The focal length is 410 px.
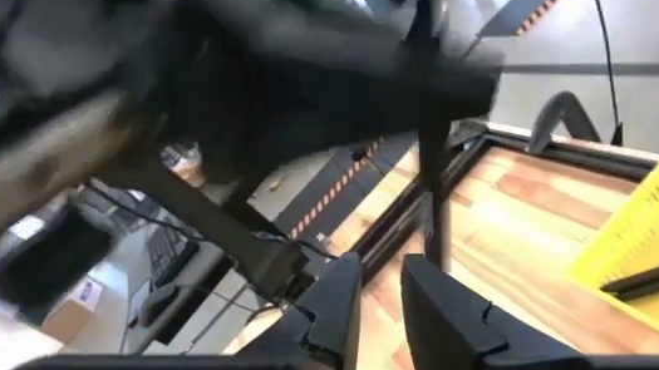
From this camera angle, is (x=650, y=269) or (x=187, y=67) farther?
(x=650, y=269)

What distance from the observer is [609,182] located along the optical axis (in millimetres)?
441

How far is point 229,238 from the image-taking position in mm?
513

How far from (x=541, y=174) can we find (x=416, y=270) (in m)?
0.499

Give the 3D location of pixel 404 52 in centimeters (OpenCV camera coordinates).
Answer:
(2.0, -3.6, 11.0)

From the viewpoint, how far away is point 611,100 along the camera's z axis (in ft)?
5.561

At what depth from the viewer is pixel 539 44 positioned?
2.342 meters

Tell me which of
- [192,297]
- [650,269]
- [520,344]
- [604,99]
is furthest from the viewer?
[604,99]

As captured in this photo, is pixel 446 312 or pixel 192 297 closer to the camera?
pixel 446 312

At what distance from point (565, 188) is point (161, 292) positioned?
87.0 centimetres

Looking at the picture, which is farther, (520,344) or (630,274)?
(630,274)

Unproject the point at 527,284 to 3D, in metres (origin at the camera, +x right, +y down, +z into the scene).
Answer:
(0.216, 0.108, 0.429)

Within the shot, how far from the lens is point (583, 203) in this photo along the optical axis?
44.8cm

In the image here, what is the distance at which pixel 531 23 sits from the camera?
2.543 meters

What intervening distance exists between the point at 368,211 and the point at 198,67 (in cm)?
64.0

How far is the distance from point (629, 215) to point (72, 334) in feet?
18.520

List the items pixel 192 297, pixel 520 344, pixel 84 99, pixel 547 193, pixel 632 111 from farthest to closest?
pixel 632 111
pixel 192 297
pixel 547 193
pixel 84 99
pixel 520 344

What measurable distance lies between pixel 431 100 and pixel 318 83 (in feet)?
0.106

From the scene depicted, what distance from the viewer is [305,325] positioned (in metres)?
0.066

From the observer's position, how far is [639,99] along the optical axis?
5.234 ft

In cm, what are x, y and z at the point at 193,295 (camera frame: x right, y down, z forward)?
(-30.8, 25.3, 93.0)

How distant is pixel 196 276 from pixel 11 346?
4900 mm

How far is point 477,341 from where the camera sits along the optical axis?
2.37 inches
